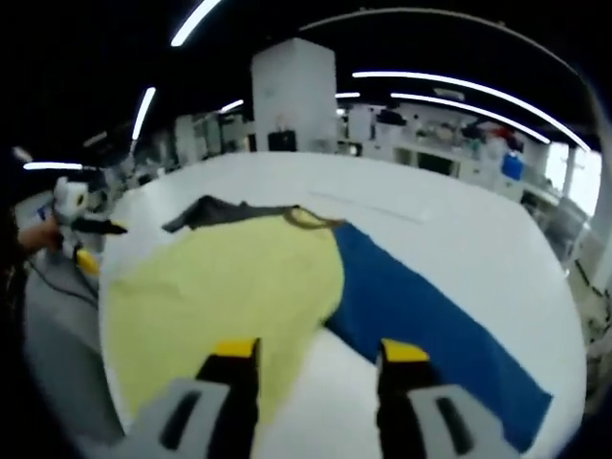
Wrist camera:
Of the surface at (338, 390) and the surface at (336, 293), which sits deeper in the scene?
The surface at (336, 293)
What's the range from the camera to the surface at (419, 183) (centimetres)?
62.5 centimetres
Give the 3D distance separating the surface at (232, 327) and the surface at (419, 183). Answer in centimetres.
71.0 centimetres
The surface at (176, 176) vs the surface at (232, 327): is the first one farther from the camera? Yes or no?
Yes
